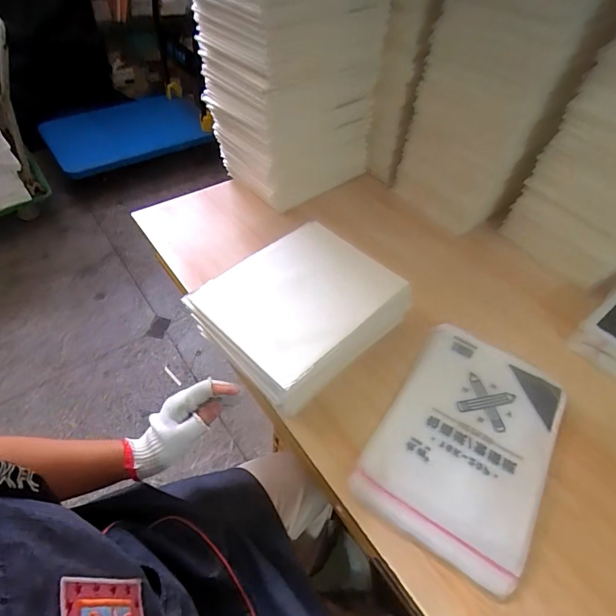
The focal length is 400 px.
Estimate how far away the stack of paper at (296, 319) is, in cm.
59.7
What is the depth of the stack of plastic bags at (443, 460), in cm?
55.8
